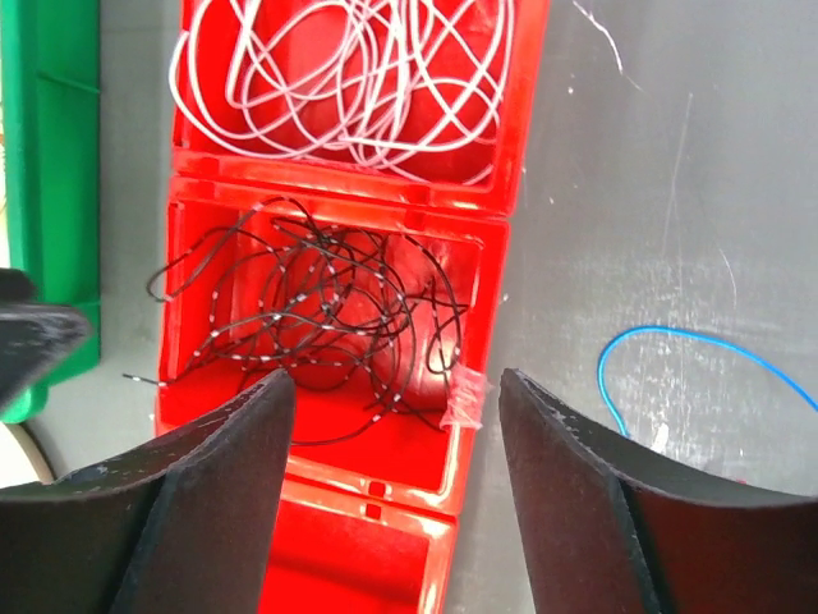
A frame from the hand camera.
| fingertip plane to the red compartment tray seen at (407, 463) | 1.1 cm |
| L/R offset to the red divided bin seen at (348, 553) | 3.3 cm left |
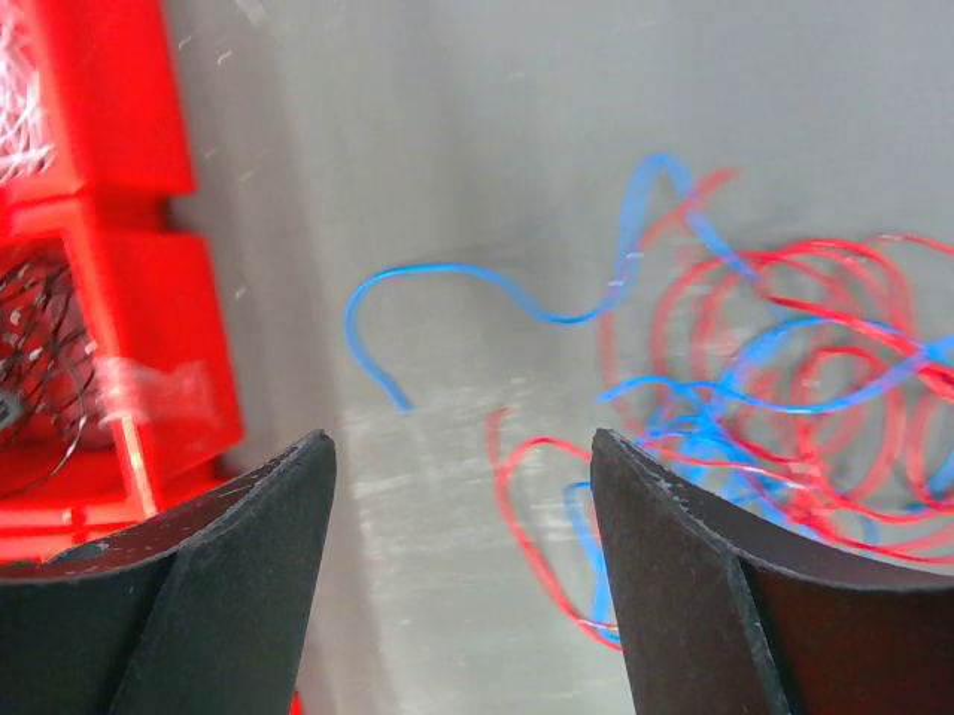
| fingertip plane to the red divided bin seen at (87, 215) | 9.1 cm |
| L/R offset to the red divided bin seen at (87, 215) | 13.4 cm left |
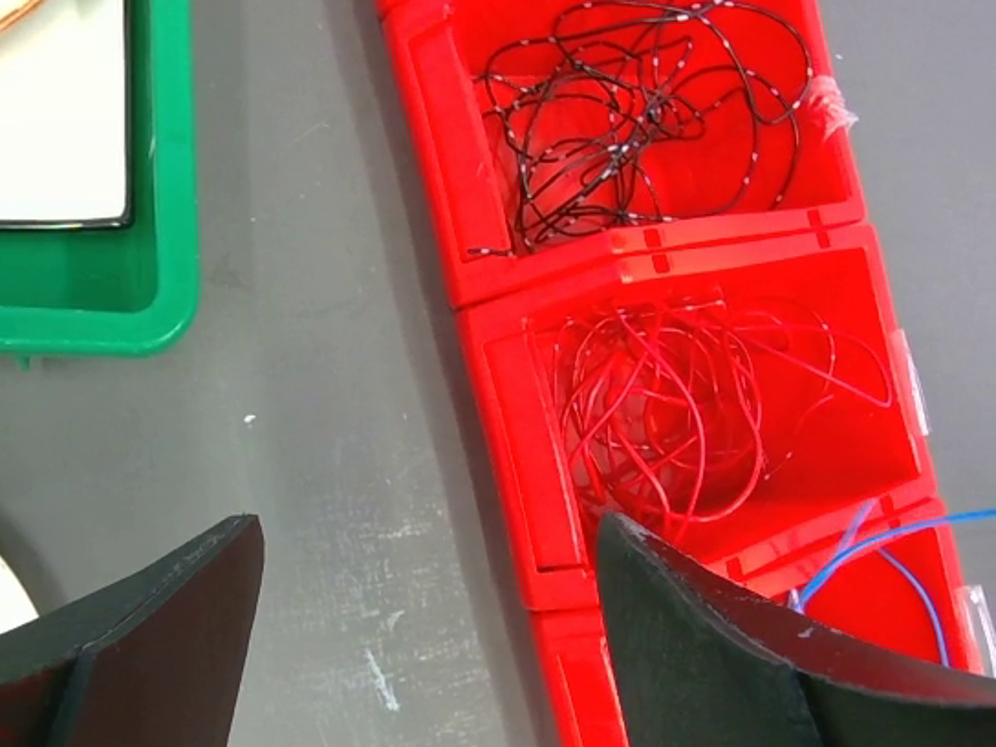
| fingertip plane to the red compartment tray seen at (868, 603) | 7.5 cm |
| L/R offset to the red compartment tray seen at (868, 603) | 20.7 cm right |
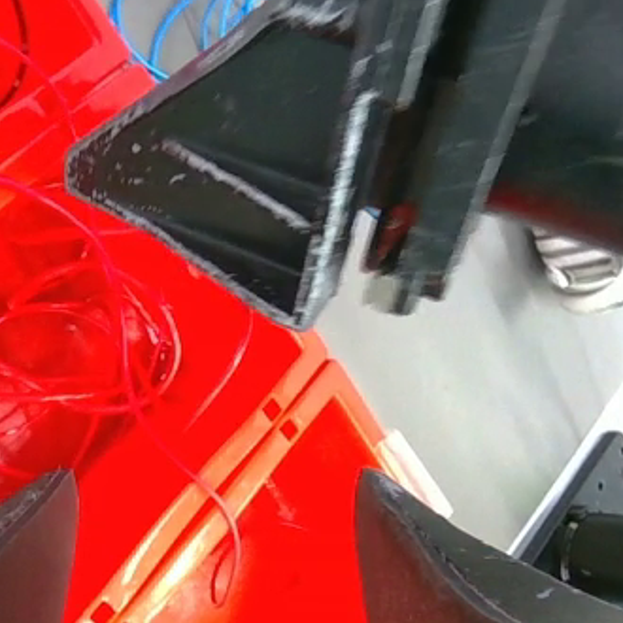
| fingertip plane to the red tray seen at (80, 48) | 14.4 cm |
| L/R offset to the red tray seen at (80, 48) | 4.1 cm left |
